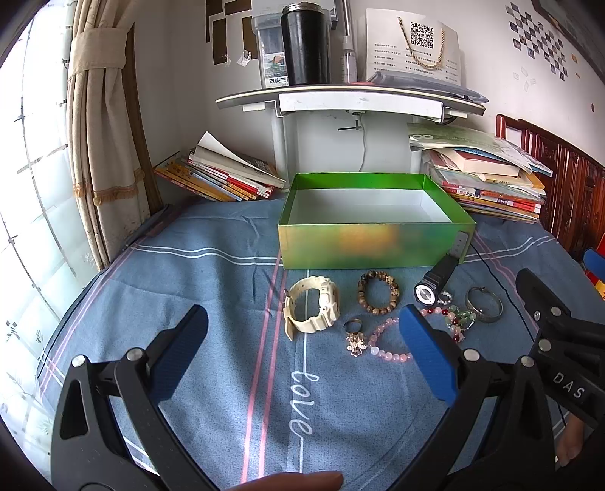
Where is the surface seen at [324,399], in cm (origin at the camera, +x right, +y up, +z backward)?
(1.9, -14.0, -16.8)

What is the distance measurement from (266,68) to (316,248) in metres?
0.361

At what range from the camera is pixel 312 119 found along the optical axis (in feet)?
1.795

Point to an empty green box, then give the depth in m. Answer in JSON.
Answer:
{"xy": [374, 242], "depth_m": 0.282}

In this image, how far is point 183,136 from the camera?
1.890ft

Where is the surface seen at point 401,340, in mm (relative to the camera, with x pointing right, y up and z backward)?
(104, -105, -212)

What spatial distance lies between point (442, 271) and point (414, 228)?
65 mm

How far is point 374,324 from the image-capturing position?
0.233 m

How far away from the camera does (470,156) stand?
1.077 feet

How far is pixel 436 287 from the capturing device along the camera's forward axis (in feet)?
0.724

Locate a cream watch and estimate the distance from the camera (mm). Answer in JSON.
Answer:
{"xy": [312, 308], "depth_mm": 261}

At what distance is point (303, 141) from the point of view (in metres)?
0.584

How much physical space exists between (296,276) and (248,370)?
0.144m

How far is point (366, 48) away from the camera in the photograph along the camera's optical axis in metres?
0.350

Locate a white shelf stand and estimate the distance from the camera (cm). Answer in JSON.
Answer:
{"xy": [352, 102], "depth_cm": 27.7}

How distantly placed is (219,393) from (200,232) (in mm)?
314

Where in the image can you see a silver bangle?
(486, 304)

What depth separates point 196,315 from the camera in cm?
9.1

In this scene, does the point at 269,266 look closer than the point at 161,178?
Yes

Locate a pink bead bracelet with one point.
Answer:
(390, 342)

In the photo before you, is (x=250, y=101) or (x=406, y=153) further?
(x=406, y=153)

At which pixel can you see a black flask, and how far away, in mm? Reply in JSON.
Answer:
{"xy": [306, 44], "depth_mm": 264}

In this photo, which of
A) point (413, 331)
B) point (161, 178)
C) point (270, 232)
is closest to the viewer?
point (413, 331)
